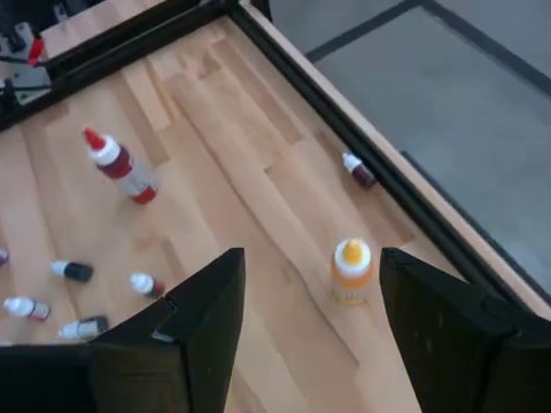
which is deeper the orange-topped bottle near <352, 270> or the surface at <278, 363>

surface at <278, 363>

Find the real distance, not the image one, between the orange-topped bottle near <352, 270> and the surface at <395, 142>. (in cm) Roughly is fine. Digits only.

125

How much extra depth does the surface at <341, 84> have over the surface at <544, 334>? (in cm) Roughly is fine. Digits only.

154

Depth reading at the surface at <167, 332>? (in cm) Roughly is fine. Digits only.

6

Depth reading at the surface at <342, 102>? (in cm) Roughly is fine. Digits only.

46

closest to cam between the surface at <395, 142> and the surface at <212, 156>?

surface at <212, 156>

